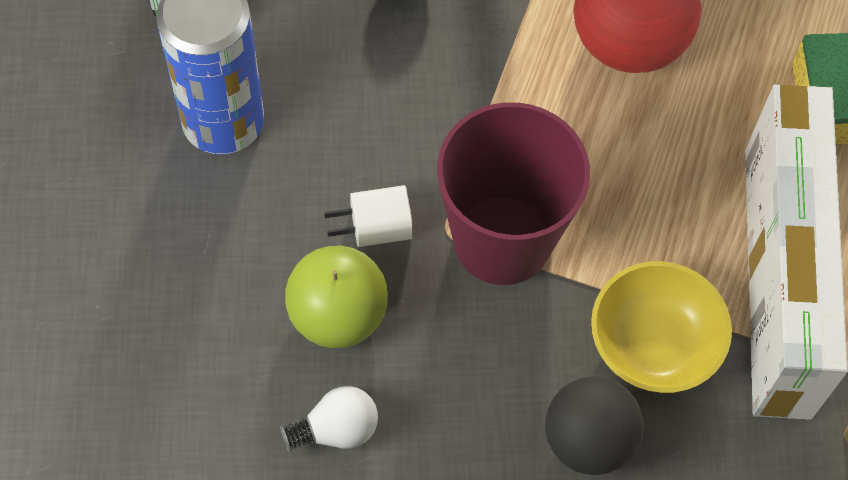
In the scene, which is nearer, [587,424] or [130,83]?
[587,424]

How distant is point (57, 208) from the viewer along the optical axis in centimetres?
104.7

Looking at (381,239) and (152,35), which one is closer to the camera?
(381,239)

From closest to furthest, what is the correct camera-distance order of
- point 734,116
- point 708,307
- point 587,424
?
point 587,424
point 708,307
point 734,116

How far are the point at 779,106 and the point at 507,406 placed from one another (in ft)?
0.788

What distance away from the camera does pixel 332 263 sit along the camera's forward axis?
3.201 feet

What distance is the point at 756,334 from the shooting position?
1.001 meters

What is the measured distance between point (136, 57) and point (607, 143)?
0.312 meters

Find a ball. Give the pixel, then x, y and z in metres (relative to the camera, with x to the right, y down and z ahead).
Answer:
[594,425], at (0.096, 0.104, 0.939)

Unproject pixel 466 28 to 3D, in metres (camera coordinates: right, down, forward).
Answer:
(0.028, -0.140, 1.106)

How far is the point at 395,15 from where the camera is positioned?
110.9 cm

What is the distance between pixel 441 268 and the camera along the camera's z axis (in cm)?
103.6

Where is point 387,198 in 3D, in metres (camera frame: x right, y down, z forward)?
(-0.022, -0.025, 1.026)

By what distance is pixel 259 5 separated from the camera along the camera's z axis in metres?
1.110

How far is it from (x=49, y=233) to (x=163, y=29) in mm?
170

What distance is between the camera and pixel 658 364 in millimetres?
1007

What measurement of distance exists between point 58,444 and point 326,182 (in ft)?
0.760

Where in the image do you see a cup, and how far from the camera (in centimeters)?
(510, 188), 104.1 centimeters

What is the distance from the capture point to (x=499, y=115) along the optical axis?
0.975 m
